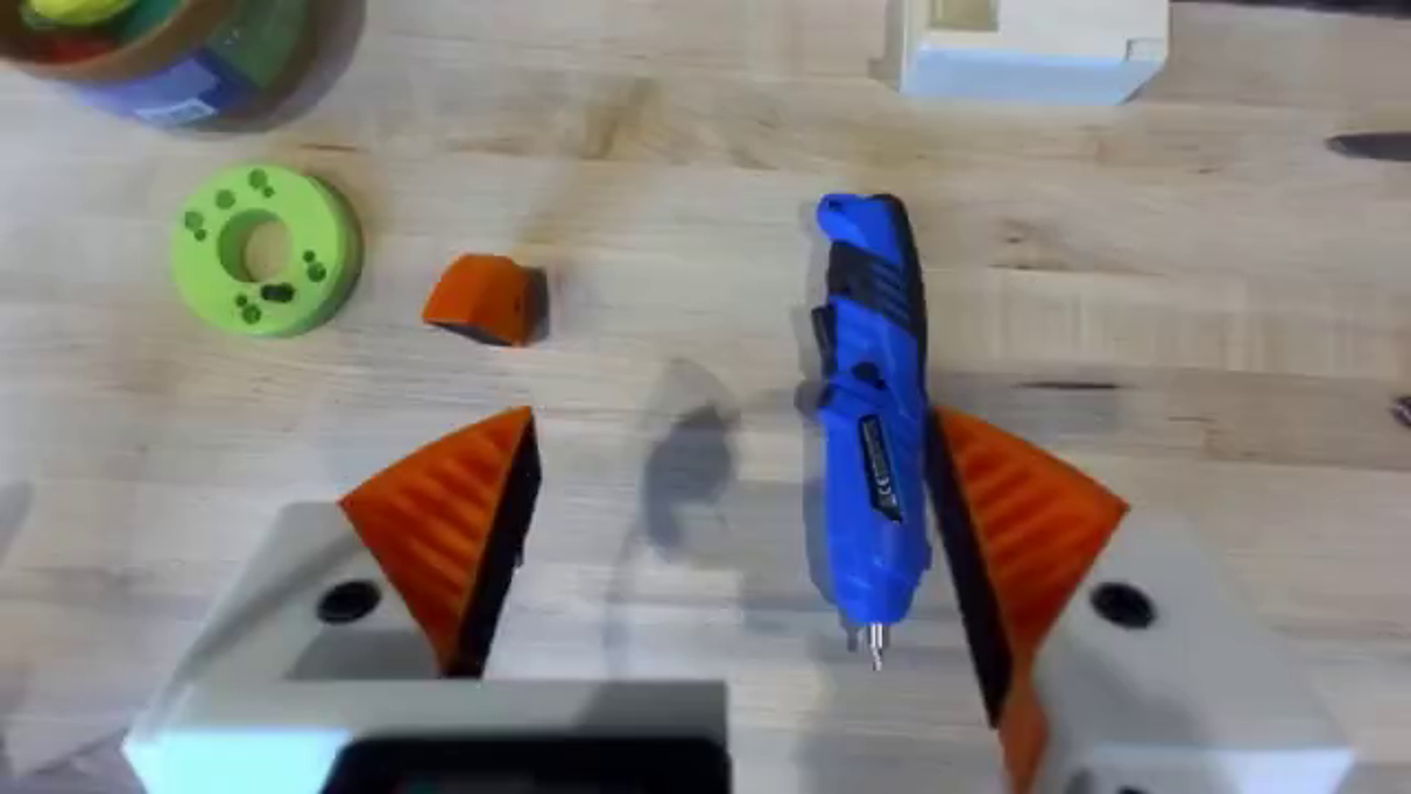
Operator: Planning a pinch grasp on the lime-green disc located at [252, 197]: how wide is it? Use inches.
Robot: 3.6
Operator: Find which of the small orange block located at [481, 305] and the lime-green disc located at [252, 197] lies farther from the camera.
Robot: lime-green disc
